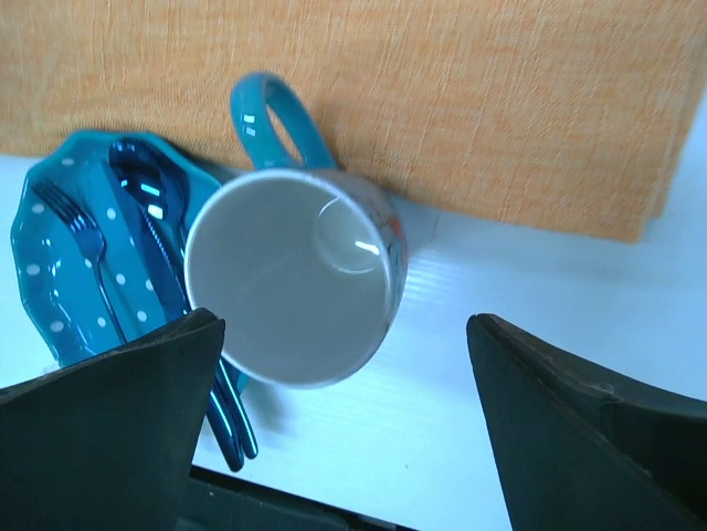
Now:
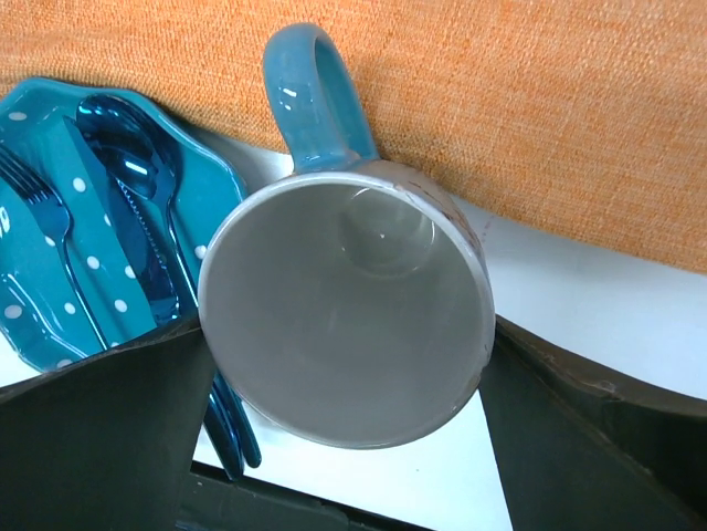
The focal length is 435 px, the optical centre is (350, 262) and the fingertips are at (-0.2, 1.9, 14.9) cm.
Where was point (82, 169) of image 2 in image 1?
[113, 201]
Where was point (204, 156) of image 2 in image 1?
[203, 178]
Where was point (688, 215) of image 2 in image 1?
[590, 191]
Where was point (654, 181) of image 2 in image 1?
[559, 167]
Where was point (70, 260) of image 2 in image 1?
[102, 278]
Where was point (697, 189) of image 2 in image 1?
[593, 169]
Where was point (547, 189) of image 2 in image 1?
[471, 181]
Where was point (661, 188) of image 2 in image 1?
[565, 172]
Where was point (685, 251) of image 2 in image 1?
[591, 221]
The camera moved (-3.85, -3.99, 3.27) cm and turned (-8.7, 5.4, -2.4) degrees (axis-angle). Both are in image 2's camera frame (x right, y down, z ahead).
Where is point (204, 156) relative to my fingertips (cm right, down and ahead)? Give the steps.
In image 1: (203, 178)
Lens distortion: small
Without the rotation = (203, 178) rotated by (8.7, -5.4, 2.4) degrees = (153, 94)
Disparity in y = 94 - 156 = -62 px
Pixels from centre = 94 - 262 = -168 px
Depth = (focal length * move down - pixels from centre * move ahead) / disparity = (435 * (-3.99) - (-168) * 3.27) / (-62) = (-1735.65 - (-549.36)) / (-62) = -1186.29 / (-62) = 19.1 cm
Right of the camera = (x - centre x) * depth / focal length = (204 - 350) * 19.1 / 435 = -6.4 cm
Down from the camera = (y - centre y) * depth / focal length = (156 - 262) * 19.1 / 435 = -4.7 cm
Offset = (right, down, depth) - fingertips = (-6.4, -4.7, 19.1) - (-0.2, 1.9, 14.9) = (-6.2, -6.6, 4.2) cm
Between the fingers? no
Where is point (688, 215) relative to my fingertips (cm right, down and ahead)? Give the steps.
In image 1: (590, 191)
Lens distortion: small
Without the rotation = (590, 191) rotated by (8.7, -5.4, 2.4) degrees = (550, 135)
Disparity in x = 550 - 688 = -138 px
Pixels from centre = 550 - 350 = 200 px
Depth = (focal length * move right - pixels from centre * move ahead) / disparity = (435 * (-3.85) - 200 * 3.27) / (-138) = (-1674.75 - 654) / (-138) = -2328.75 / (-138) = 16.9 cm
Right of the camera = (x - centre x) * depth / focal length = (688 - 350) * 16.9 / 435 = 13.1 cm
Down from the camera = (y - centre y) * depth / focal length = (215 - 262) * 16.9 / 435 = -1.8 cm
Offset = (right, down, depth) - fingertips = (13.1, -1.8, 16.9) - (-0.2, 1.9, 14.9) = (13.3, -3.7, 2.0) cm
Between the fingers? no
